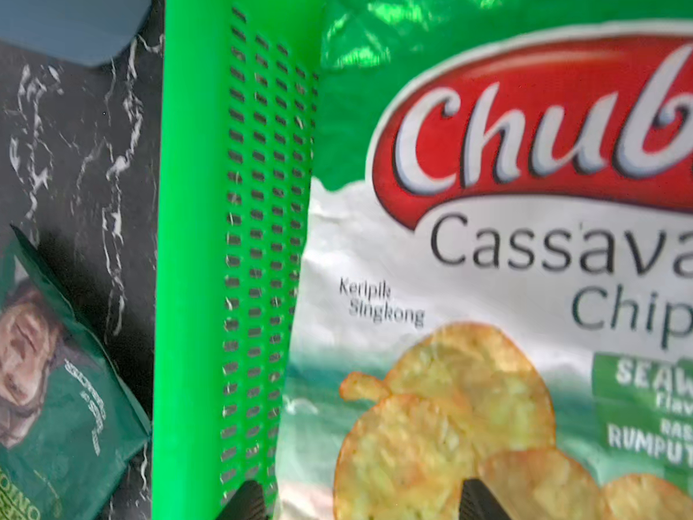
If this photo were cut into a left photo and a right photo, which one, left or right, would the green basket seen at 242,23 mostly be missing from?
Right
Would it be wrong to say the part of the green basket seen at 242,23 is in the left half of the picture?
No
